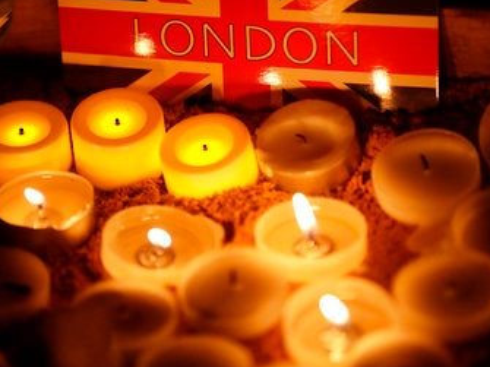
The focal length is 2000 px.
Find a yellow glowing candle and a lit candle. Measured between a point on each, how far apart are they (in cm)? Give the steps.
Yellow glowing candle: pixel (117, 138), depth ≈ 72.2 cm
Lit candle: pixel (155, 241), depth ≈ 68.1 cm
Gap in the image plane ≈ 3.8 cm
Depth gap = 72.2 - 68.1 = 4.1 cm
Total distance = sqrt(gap in the image plane^2 + depth gap^2) = sqrt(3.8^2 + 4.1^2) = 5.6 cm
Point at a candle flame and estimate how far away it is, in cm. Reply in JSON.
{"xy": [304, 215], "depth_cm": 67.4}
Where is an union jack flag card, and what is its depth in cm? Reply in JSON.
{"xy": [249, 5], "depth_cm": 72.3}
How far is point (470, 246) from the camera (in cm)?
66.1
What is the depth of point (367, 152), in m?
0.718
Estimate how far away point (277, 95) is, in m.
0.740
